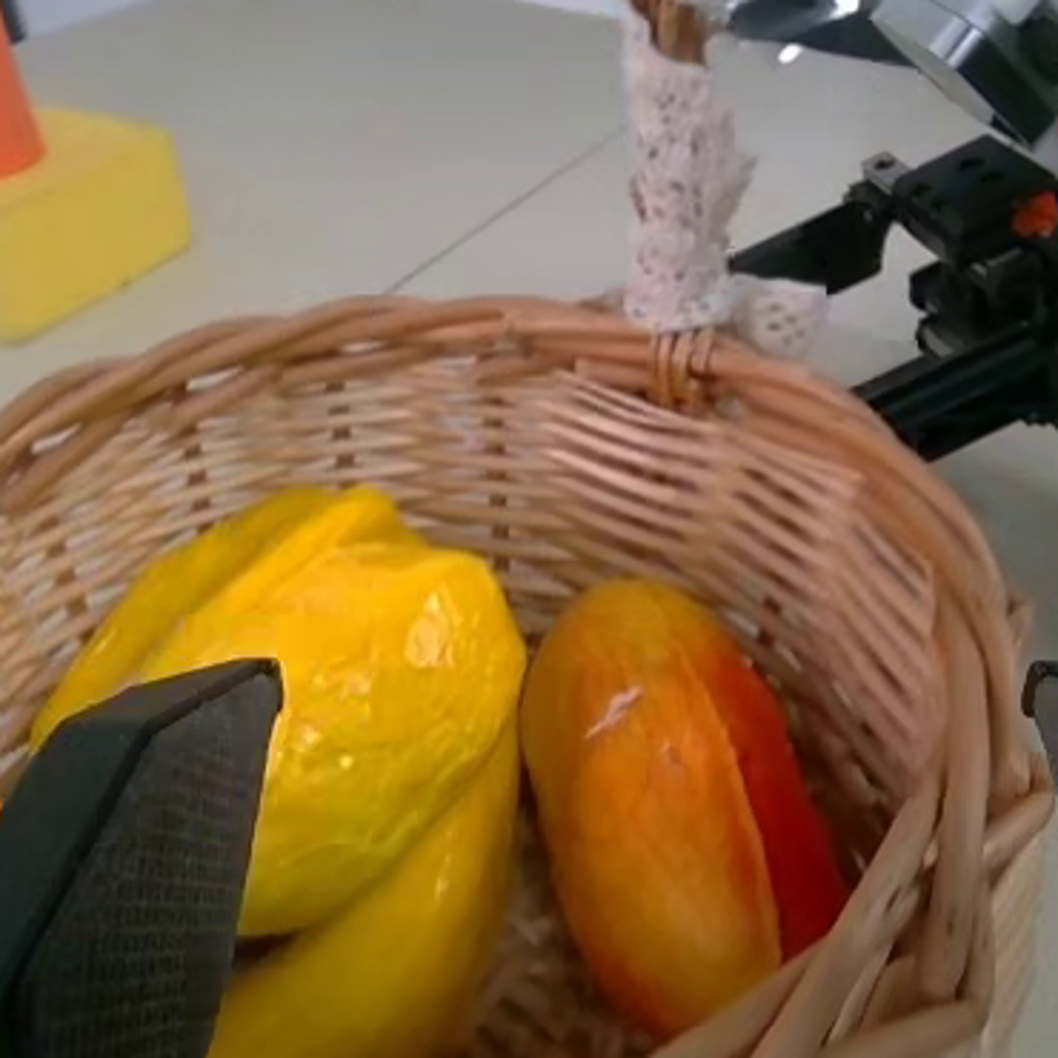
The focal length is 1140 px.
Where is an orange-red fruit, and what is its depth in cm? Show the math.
Location: (673, 804)
Endpoints: (544, 847), (794, 747)
Apparent size = √((794 − 544)² + (847 − 747)²) = 269 px
Physical size ≈ 4.8 cm
Distance from the camera = focal length × physical size / apparent size = 1140 × 4.8 / 269 = 20.3 cm
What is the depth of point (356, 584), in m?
0.183
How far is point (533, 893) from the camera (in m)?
0.229
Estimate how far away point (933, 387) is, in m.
0.272
